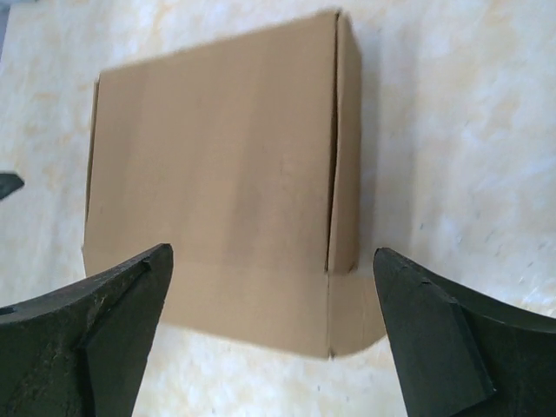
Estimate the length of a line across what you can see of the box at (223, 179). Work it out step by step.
Real size ≈ 23.6 cm
Edges: (212, 43), (237, 338)
Apparent size = √((237 - 212)² + (338 - 43)²) = 296 px
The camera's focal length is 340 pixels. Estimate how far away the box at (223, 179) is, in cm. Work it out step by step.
Distance from the camera = focal length × real size / apparent size = 340 × 23.6 / 296 = 27.1 cm
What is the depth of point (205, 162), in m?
0.274
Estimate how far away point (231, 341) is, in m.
0.325
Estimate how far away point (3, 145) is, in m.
0.548
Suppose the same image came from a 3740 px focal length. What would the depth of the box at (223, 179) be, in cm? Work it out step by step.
Distance from the camera = focal length × real size / apparent size = 3740 × 23.6 / 296 = 298.2 cm
